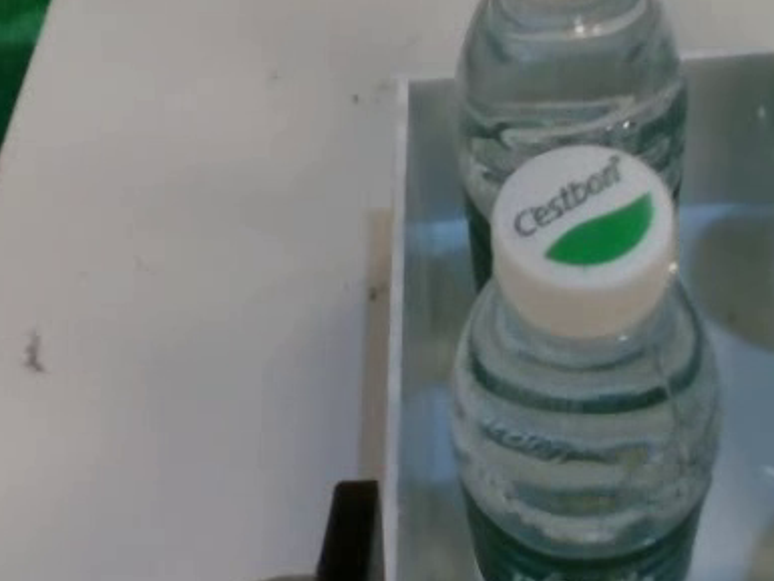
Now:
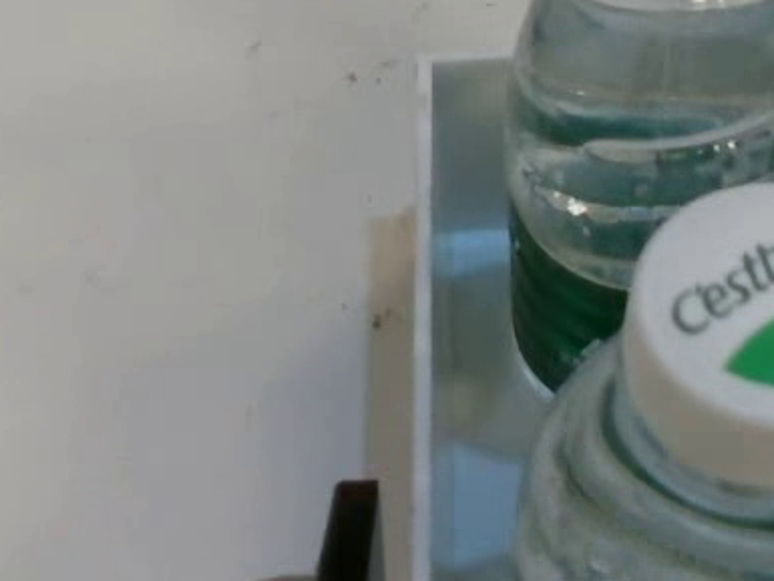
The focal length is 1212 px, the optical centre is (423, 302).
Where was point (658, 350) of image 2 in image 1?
[506, 249]
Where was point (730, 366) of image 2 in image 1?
[548, 254]
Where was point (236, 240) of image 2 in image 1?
[258, 232]
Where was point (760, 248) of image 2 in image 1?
[571, 184]
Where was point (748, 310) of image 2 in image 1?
[561, 221]
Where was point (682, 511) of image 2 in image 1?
[537, 363]
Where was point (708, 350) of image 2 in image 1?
[535, 246]
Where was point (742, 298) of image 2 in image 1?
[558, 214]
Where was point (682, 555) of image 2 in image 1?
[542, 398]
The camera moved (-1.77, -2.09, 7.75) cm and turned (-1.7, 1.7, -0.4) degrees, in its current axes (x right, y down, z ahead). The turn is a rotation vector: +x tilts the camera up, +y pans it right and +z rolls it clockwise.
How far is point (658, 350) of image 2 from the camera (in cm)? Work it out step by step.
Same point in image 1: (506, 249)
Lens distortion: small
Corrected for the turn = (506, 249) rotated by (1.7, -1.7, 0.4) degrees = (471, 213)
Shift in x = 471 - 658 = -187 px
Pixels from centre = 471 - 423 = 48 px
Depth = (focal length * move right - pixels from centre * move ahead) / shift = (1212 * (-1.77) - 48 * 7.75) / (-187) = (-2145.24 - 372) / (-187) = -2517.24 / (-187) = 13.5 cm
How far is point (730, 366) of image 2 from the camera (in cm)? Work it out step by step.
Same point in image 1: (548, 254)
Lens distortion: small
Corrected for the turn = (548, 254) rotated by (1.7, -1.7, 0.4) degrees = (512, 219)
Shift in x = 512 - 730 = -218 px
Pixels from centre = 512 - 423 = 89 px
Depth = (focal length * move right - pixels from centre * move ahead) / shift = (1212 * (-1.77) - 89 * 7.75) / (-218) = (-2145.24 - 689.75) / (-218) = -2834.99 / (-218) = 13.0 cm
